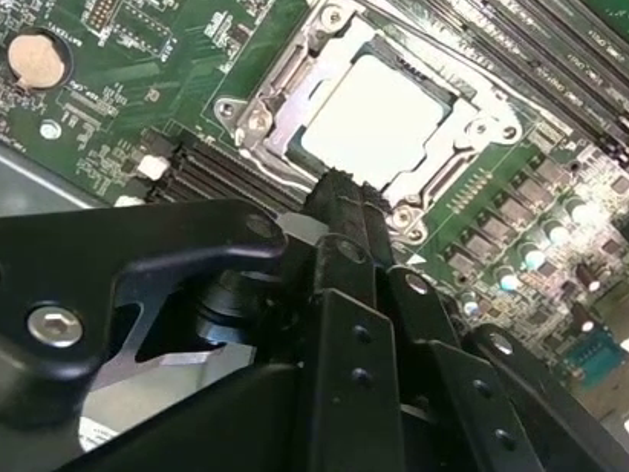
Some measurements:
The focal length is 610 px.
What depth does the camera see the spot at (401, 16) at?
approximately 21.3 centimetres

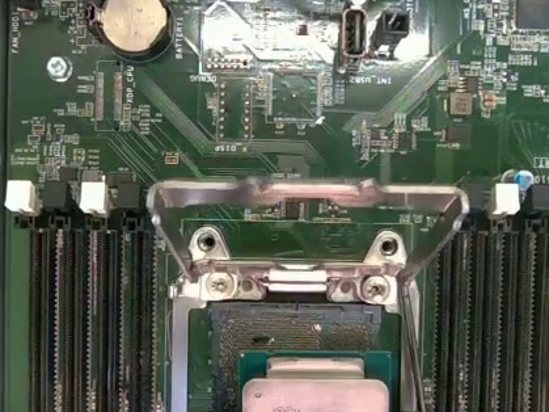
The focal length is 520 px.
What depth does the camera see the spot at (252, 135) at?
approximately 16.2 centimetres

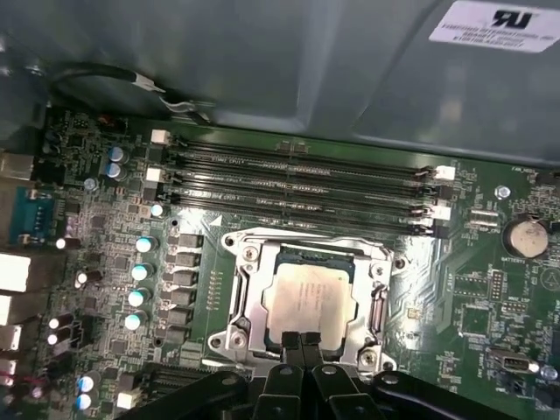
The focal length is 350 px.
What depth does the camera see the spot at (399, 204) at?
approximately 18.9 centimetres

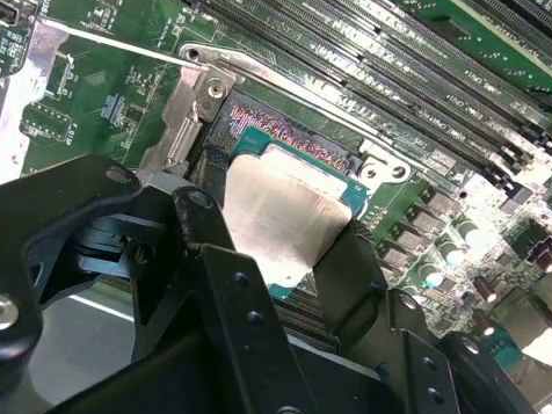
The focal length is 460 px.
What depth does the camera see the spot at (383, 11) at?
approximately 16.2 centimetres

